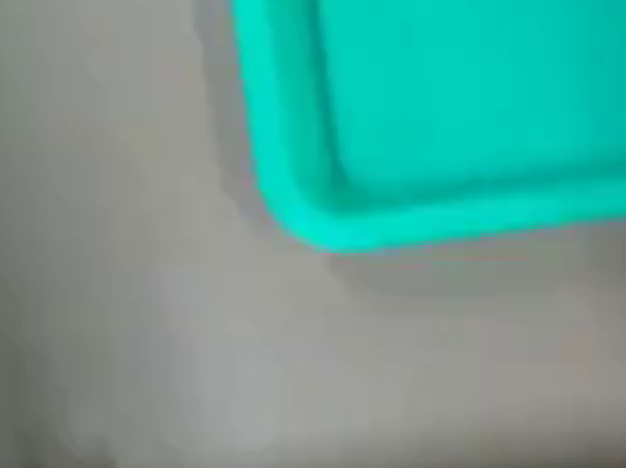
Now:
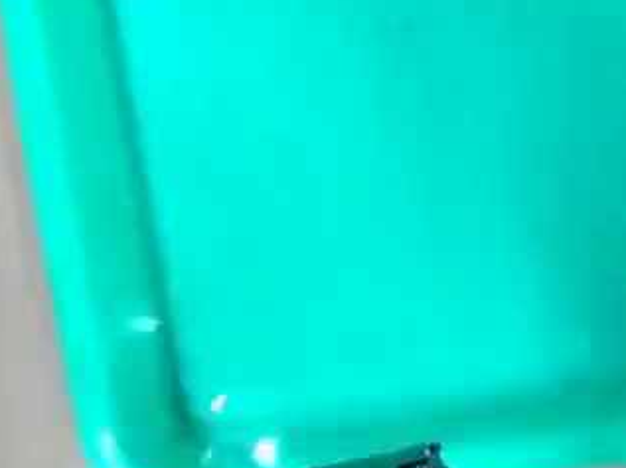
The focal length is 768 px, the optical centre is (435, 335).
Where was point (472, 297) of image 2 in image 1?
[601, 68]
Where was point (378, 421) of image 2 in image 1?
[509, 177]
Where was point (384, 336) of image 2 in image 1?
[519, 101]
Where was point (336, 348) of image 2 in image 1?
[476, 111]
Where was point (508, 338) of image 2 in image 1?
out of view
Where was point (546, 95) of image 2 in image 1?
out of view
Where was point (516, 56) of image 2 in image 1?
out of view
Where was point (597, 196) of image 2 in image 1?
out of view
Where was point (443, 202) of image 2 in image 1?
out of view
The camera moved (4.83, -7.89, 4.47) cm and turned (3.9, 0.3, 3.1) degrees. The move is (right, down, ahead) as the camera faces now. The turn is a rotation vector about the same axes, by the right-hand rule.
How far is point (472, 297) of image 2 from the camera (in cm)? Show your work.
In image 1: (601, 68)
Lens distortion: small
With the camera's turn undone = (601, 68) rotated by (-3.9, -0.3, -3.1) degrees = (580, 117)
Parallax in y = 117 − 297 = -180 px
Pixels from centre = 117 − 335 = -218 px
Depth = (focal length × move down − pixels from centre × move ahead) ÷ parallax = (768 × (-7.89) − (-218) × 4.47) ÷ (-180) = (-6059.52 − (-974.46)) ÷ (-180) = -5085.06 ÷ (-180) = 28.3 cm
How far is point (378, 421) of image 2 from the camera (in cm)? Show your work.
In image 1: (509, 177)
Lens distortion: small
With the camera's turn undone = (509, 177) rotated by (-3.9, -0.3, -3.1) degrees = (497, 227)
Parallax in y = 227 − 421 = -194 px
Pixels from centre = 227 − 335 = -108 px
Depth = (focal length × move down − pixels from centre × move ahead) ÷ parallax = (768 × (-7.89) − (-108) × 4.47) ÷ (-194) = (-6059.52 − (-482.76)) ÷ (-194) = -5576.76 ÷ (-194) = 28.7 cm
